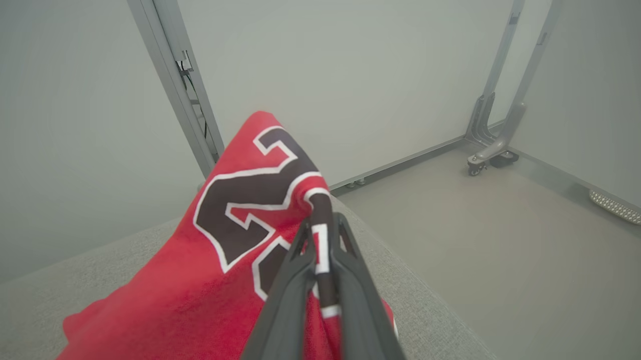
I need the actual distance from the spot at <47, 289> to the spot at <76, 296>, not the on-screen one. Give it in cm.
It's about 4.1 centimeters.
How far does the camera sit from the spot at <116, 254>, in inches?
The camera is 10.2 inches from the spot at <116, 254>.
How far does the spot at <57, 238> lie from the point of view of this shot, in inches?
19.0 inches or so.
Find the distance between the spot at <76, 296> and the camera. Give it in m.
It's roughly 0.218 meters from the lens.
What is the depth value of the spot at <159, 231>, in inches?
Close to 11.1 inches.
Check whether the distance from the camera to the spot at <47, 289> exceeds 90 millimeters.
Yes.
